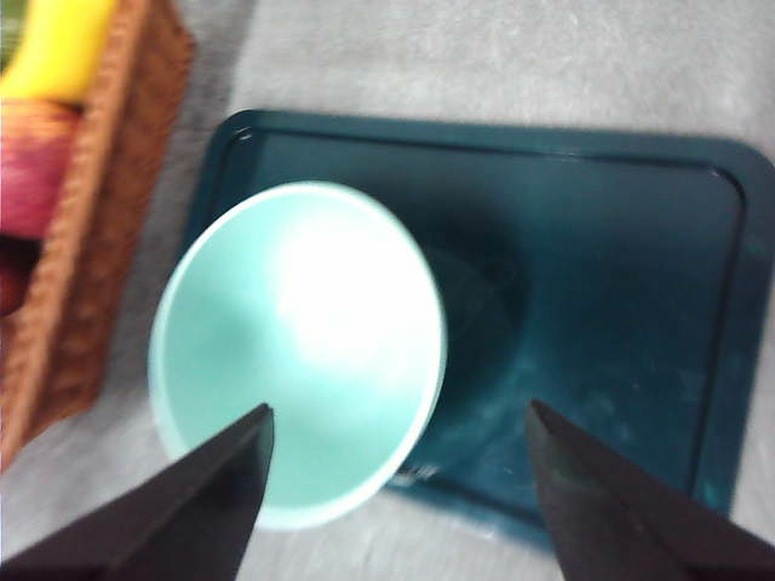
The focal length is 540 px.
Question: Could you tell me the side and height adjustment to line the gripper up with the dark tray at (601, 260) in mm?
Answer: right: 79, up: 5

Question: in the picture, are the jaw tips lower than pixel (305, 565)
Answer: no

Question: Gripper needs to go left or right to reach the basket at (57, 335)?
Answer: left

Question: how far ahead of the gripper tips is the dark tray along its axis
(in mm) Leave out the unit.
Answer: 99

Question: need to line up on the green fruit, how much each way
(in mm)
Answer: left: 217, up: 96

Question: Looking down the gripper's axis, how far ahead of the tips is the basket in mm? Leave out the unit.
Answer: 128

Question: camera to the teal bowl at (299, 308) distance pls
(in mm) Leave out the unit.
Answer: 256

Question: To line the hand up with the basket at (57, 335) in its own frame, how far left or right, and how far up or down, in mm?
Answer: left: 160, down: 41

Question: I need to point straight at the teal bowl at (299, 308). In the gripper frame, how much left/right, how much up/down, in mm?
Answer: left: 46, down: 29

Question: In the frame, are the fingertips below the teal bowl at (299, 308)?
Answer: yes

